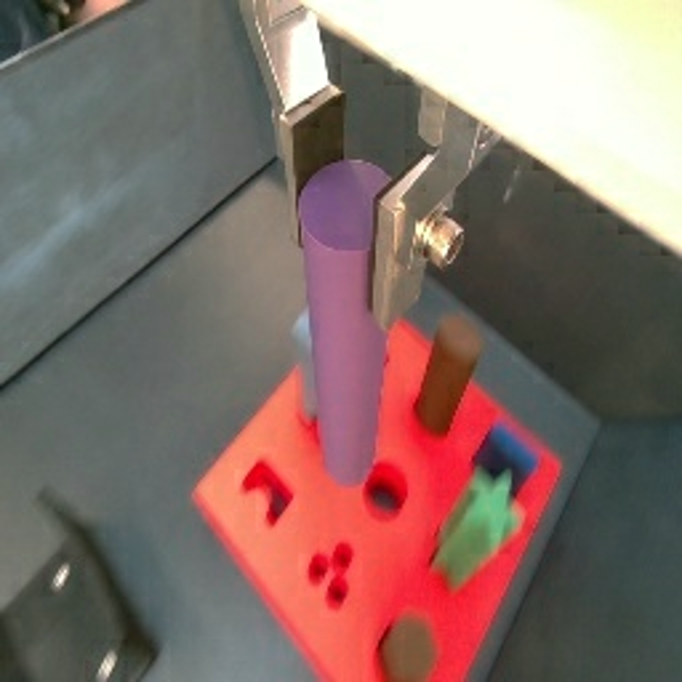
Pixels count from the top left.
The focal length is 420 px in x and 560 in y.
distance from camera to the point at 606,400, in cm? About 41.9 cm
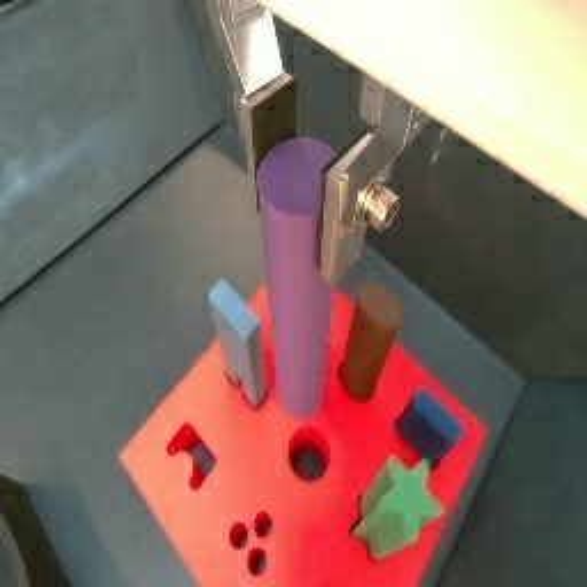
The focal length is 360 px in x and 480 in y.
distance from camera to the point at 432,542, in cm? About 27.9 cm
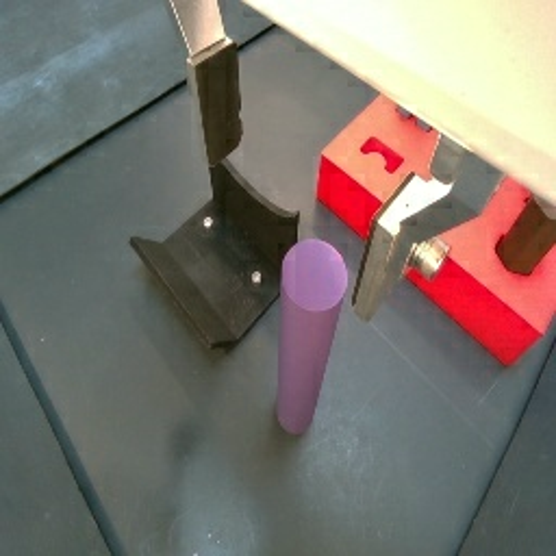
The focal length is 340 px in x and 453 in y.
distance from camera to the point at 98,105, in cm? About 43.2 cm
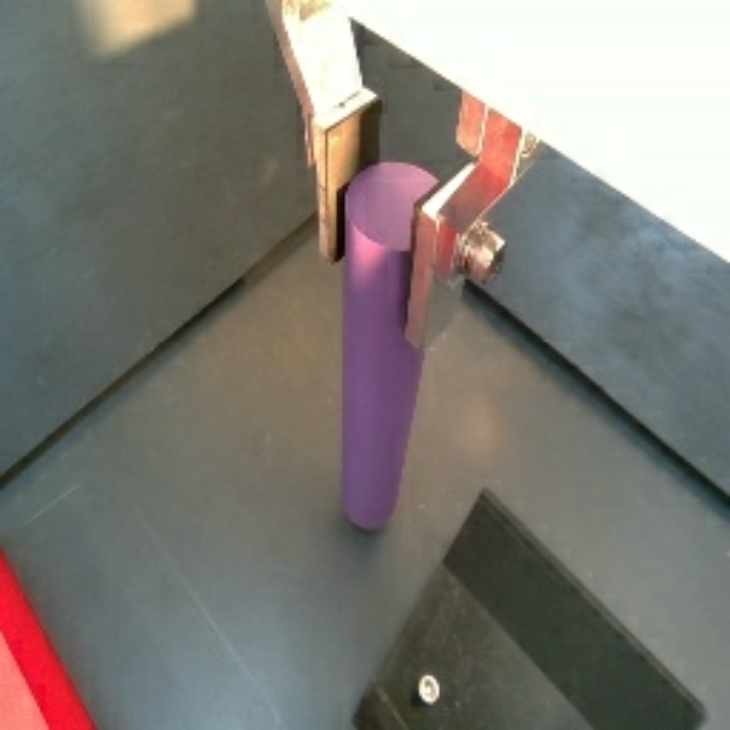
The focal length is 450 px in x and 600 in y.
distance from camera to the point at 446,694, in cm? About 22.0 cm
